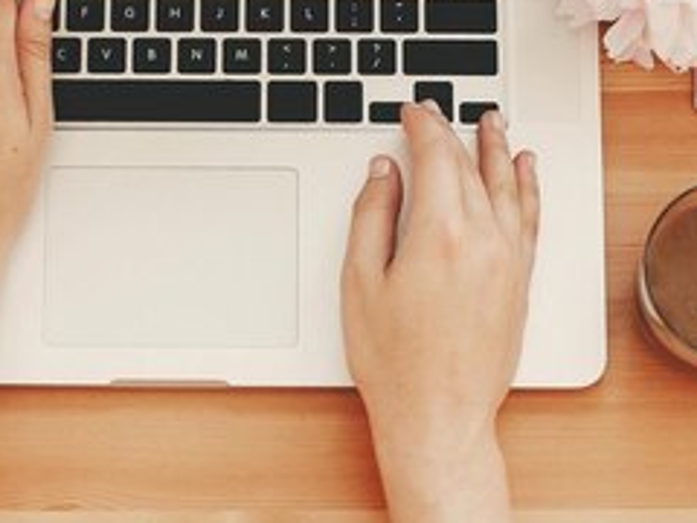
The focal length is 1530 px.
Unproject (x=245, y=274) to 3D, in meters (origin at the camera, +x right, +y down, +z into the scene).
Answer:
(-0.06, 0.01, 0.82)

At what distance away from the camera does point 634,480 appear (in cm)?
84

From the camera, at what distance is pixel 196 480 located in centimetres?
82

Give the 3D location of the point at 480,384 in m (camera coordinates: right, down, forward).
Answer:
(0.07, 0.06, 0.82)

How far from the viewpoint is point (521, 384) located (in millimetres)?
835

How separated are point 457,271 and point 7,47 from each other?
271 millimetres

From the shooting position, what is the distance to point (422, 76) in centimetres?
83

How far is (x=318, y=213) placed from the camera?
0.83m

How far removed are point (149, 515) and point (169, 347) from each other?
9 centimetres

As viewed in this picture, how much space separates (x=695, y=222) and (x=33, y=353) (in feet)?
1.17

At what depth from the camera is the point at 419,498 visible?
0.80 metres

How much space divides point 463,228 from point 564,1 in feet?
0.43

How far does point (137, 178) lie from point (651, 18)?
0.92 ft

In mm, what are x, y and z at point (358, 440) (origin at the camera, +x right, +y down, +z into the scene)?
(5, 96, 837)

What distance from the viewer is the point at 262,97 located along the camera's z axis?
82 centimetres

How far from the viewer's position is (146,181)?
0.82m

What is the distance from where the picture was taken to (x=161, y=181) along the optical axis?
0.82 meters

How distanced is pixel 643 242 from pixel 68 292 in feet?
1.03
